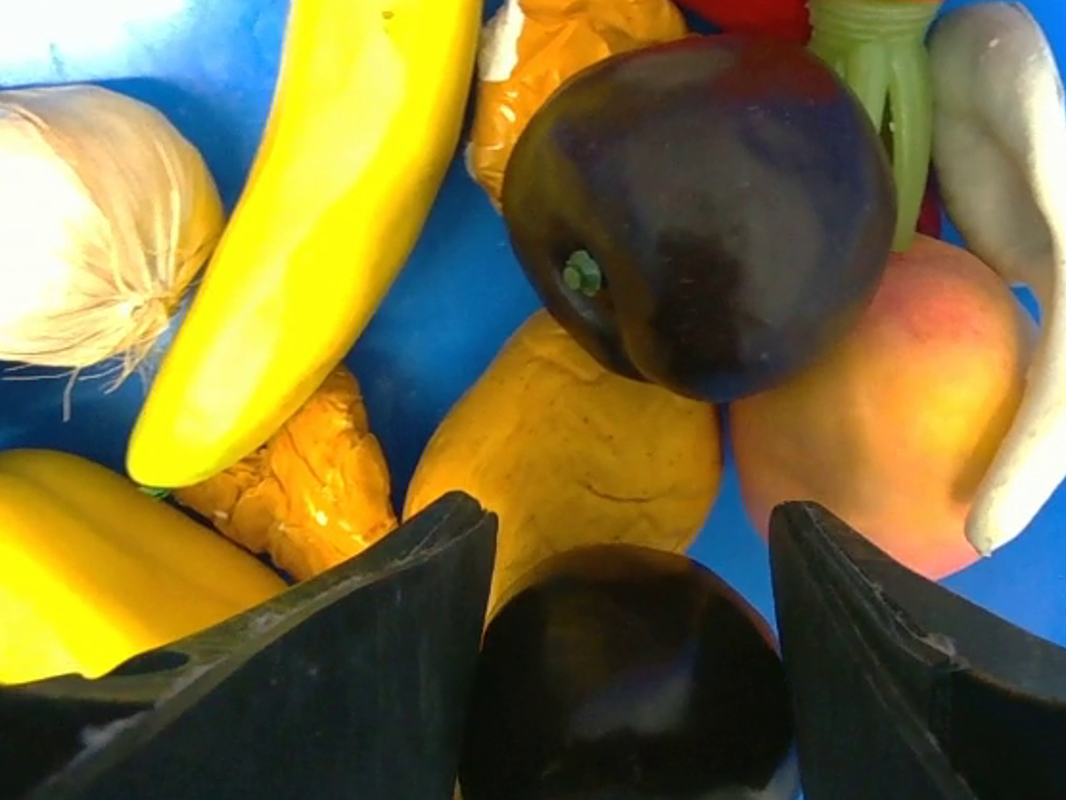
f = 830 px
Along the camera's viewing axis, the dark eggplant at (702, 208) is 5 inches out.
To grasp the dark eggplant at (702, 208), the gripper must open about 2 inches.
